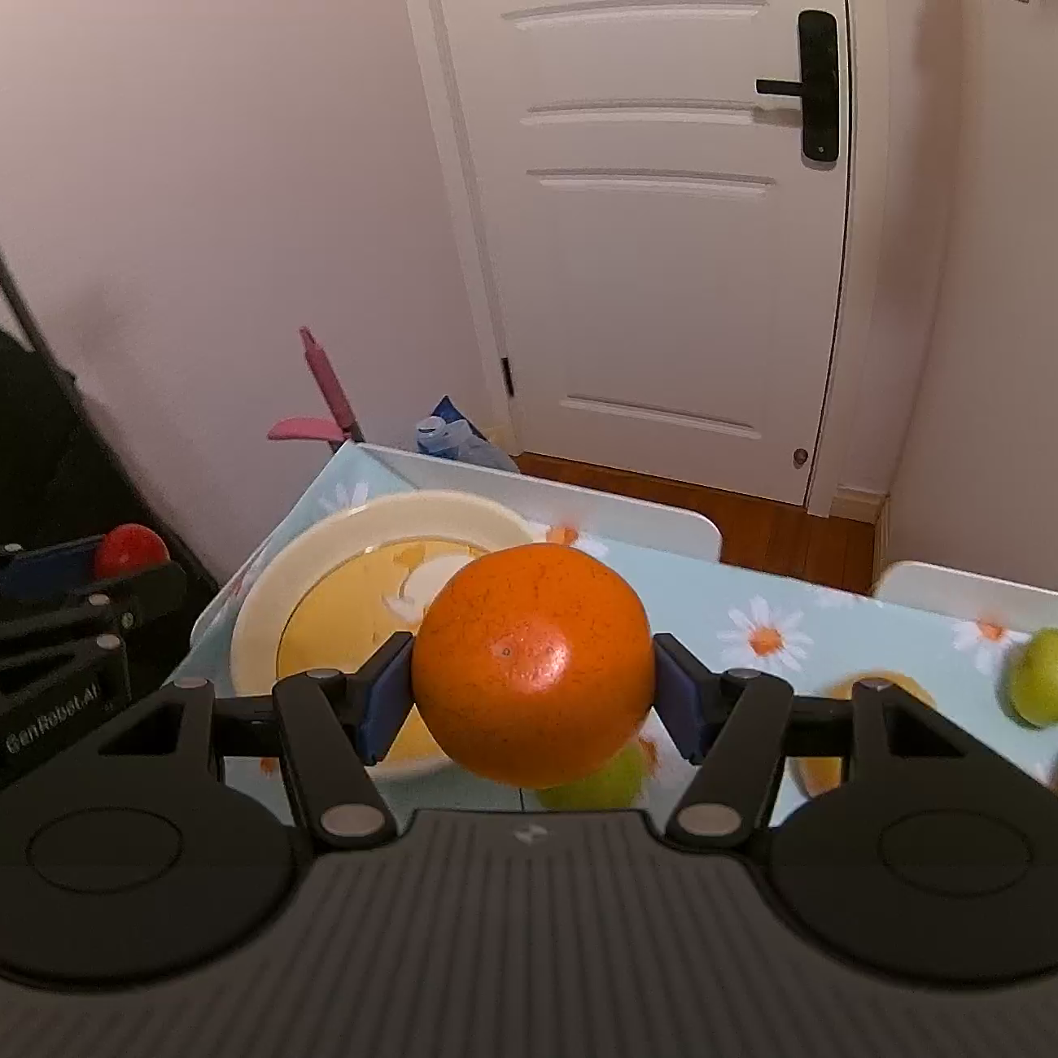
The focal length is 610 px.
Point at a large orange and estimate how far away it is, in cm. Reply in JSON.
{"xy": [531, 655], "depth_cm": 11.3}
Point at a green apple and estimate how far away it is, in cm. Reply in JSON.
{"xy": [617, 784], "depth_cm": 24.1}
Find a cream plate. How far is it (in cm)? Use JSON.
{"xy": [359, 578], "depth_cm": 39.3}
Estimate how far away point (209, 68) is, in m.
0.615
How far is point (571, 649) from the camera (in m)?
0.114
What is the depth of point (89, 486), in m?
0.520
